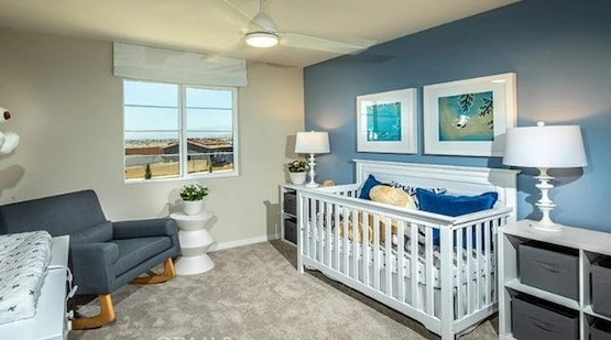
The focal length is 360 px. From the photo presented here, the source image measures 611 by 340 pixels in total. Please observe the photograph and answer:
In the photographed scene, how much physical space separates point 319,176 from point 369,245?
1.98 m

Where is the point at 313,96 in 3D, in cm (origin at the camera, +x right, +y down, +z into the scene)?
(9, -95, 469)

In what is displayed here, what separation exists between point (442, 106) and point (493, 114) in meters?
0.46

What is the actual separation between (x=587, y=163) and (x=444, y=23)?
154cm

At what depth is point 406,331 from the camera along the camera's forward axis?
248cm

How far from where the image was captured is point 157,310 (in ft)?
8.96

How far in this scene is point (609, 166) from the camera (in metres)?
2.31

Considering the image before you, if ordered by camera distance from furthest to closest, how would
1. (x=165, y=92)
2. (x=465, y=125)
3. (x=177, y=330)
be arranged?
(x=165, y=92) > (x=465, y=125) > (x=177, y=330)

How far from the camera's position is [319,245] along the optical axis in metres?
3.29

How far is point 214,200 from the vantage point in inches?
167

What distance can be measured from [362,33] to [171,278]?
286cm

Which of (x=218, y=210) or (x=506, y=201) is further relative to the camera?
(x=218, y=210)

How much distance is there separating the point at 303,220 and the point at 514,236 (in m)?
1.75

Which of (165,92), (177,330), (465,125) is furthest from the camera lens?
(165,92)

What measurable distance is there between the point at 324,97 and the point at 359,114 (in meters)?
0.68

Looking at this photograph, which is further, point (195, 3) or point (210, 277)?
point (210, 277)

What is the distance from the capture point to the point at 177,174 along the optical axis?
4.04 metres

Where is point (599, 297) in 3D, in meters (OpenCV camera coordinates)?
(1.51, 0.66, 1.97)

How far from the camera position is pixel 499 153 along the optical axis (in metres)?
2.80

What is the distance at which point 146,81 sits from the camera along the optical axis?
12.3 feet

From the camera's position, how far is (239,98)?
4.35 meters

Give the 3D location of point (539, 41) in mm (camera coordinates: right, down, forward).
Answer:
(1596, -880, 2553)
